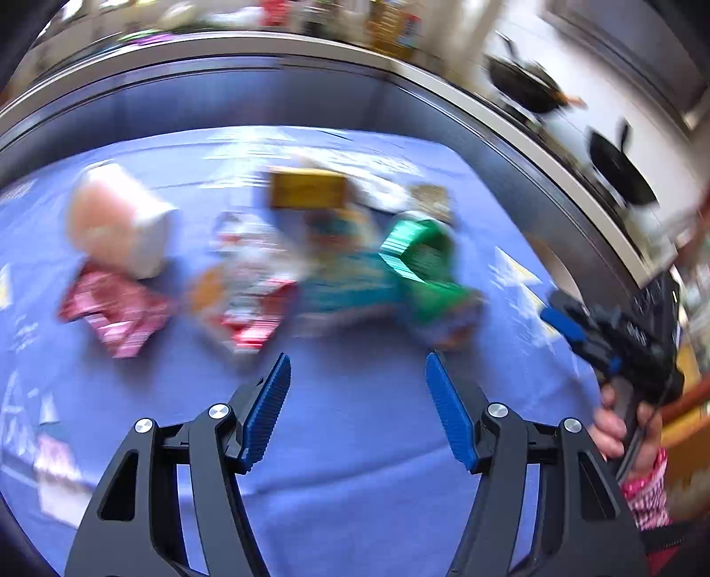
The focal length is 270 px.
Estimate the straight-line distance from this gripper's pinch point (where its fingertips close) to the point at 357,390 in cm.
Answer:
4.6

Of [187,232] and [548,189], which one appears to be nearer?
[187,232]

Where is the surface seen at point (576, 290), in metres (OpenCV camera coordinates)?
(0.463, -0.003, 0.440)

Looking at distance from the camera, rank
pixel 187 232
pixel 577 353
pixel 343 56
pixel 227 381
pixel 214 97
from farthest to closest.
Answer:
pixel 343 56
pixel 214 97
pixel 577 353
pixel 187 232
pixel 227 381

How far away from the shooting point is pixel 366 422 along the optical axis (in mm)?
157

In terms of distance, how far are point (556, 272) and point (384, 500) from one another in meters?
0.59

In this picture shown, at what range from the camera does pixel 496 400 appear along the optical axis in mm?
193

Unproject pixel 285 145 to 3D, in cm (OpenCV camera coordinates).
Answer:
(-8.7, -17.8, 29.3)

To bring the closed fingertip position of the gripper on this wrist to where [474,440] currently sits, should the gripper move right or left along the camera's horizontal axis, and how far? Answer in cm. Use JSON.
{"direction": "right", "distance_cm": 3.3}

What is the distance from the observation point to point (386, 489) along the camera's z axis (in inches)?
5.35

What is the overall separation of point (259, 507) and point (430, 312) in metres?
0.16

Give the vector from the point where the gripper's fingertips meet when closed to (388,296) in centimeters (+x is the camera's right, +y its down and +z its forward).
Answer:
(2.1, -3.2, 4.8)

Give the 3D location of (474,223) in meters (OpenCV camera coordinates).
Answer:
(0.151, -0.088, 0.322)

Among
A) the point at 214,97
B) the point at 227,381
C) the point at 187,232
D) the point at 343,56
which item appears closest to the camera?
the point at 227,381

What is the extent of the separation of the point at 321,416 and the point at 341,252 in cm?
10.5

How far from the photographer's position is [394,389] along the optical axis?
175mm

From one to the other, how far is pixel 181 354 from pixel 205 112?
541 millimetres

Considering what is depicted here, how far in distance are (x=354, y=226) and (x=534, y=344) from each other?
222 millimetres

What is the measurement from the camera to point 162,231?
5.43 inches

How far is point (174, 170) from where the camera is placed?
21.8cm

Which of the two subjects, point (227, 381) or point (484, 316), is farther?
point (484, 316)

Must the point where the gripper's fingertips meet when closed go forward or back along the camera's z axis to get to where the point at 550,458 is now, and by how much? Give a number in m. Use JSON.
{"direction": "back", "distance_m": 0.074}

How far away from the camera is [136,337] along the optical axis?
0.428 ft

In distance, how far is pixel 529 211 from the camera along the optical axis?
1.850 ft

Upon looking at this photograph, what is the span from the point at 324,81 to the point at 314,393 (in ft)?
2.38

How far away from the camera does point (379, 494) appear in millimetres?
133
